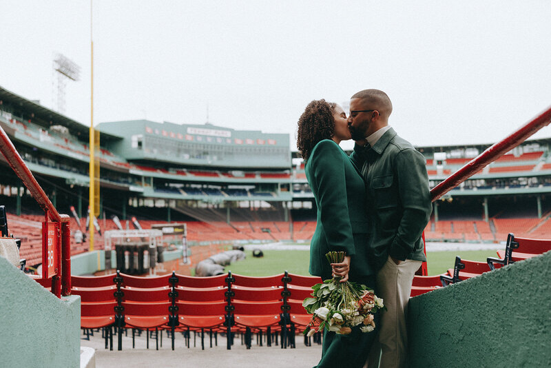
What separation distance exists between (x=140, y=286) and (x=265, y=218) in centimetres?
4434

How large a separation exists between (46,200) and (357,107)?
2139mm

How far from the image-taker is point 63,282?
268 cm

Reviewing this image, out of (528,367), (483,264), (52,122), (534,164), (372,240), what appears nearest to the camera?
(528,367)

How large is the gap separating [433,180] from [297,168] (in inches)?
776

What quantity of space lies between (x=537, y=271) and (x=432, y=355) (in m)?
0.88

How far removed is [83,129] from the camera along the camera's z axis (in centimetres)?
3875

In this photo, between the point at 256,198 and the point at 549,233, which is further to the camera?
the point at 256,198

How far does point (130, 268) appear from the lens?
53.7 ft

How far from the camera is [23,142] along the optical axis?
27.1 m

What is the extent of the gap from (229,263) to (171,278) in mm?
14026

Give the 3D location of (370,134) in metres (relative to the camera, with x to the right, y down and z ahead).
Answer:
(0.58, -0.30, 2.15)

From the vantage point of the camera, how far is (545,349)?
1155 mm

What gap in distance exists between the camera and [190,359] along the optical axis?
3656 mm

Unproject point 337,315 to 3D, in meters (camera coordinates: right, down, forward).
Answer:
(0.31, 0.66, 1.78)

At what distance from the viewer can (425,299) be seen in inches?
76.2

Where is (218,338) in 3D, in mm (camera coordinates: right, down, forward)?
(-1204, 3260, 7562)

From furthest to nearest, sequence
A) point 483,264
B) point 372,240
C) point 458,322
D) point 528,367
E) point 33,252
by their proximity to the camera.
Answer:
point 33,252
point 483,264
point 372,240
point 458,322
point 528,367

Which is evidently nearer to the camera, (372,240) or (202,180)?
(372,240)

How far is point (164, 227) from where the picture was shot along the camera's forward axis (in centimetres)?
1964

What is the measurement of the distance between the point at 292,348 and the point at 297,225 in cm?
4352

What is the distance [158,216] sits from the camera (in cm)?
4481

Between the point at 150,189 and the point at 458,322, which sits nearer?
the point at 458,322
